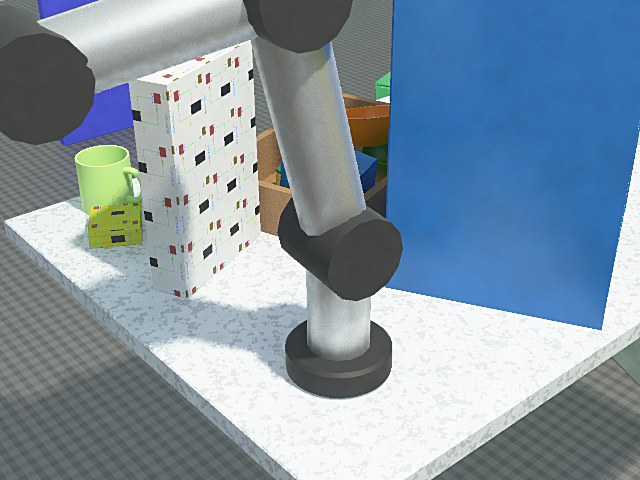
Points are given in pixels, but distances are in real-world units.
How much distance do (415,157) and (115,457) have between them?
127.7 centimetres

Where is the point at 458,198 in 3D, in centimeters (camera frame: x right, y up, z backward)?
(16.6, 5.0, -106.6)

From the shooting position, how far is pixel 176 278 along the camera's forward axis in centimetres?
113.7

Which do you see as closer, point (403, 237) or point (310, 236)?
point (310, 236)

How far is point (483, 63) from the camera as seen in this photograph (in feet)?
3.208

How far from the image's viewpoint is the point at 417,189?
108.1 cm

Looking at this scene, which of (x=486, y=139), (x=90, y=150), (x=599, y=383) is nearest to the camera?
(x=486, y=139)

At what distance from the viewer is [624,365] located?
7.554ft

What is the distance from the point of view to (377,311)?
111.9 centimetres

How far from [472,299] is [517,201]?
0.152 meters

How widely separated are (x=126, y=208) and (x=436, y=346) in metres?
0.523

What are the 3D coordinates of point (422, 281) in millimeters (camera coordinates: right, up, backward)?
(131, -53, -1141)

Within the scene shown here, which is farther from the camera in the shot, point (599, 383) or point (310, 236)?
point (599, 383)

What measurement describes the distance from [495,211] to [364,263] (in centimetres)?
23.1

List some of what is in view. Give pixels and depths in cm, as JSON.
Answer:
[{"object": "mug", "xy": [106, 178], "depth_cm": 131.2}]

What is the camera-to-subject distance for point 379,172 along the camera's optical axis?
4.807 ft

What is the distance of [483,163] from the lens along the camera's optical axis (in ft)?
3.390

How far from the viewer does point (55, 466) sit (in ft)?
6.589
